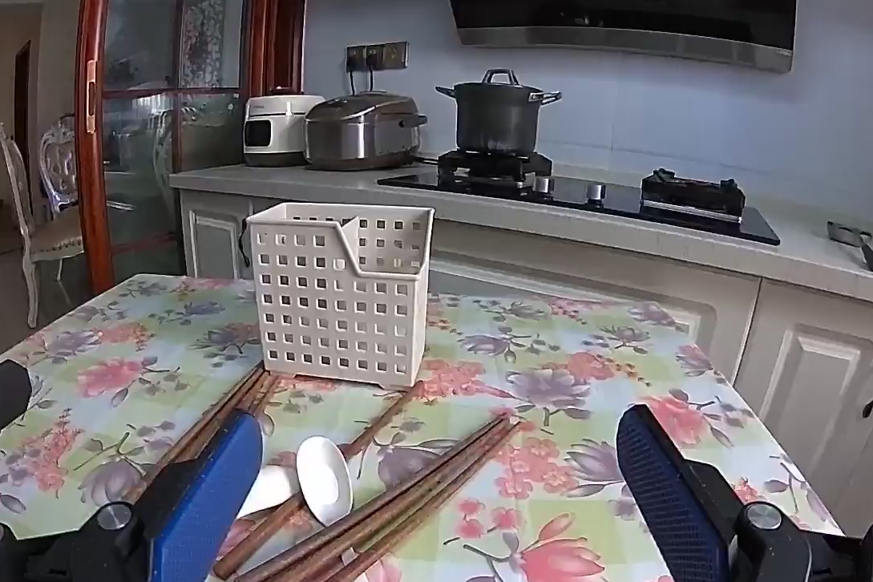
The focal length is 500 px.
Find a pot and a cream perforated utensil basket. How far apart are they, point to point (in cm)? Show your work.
Pot: at (497, 119), depth ~ 103.8 cm
Cream perforated utensil basket: at (341, 274), depth ~ 39.7 cm
Gap across the image ~ 41.1 cm
Depth gap = 103.8 - 39.7 = 64.1 cm
Straight-line distance = sqrt(gap across the image**2 + depth gap**2) = sqrt(41.1**2 + 64.1**2) = 76.1 cm
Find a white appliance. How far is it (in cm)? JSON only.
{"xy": [274, 119], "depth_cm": 137.0}
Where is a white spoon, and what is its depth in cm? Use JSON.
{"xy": [323, 470], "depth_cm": 29.6}
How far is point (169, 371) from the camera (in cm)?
42.8
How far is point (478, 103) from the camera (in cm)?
104.4
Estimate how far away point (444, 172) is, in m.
1.125
